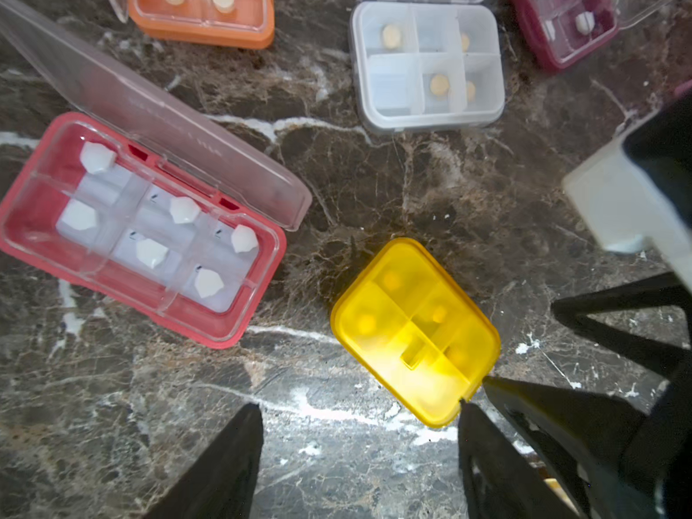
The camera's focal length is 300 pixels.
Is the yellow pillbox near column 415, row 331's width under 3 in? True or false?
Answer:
false
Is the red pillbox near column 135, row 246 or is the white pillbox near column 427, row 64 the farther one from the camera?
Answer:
white pillbox
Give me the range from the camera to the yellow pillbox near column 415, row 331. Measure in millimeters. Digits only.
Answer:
172
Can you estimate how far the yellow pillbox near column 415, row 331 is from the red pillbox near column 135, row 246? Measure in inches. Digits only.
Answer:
6.1
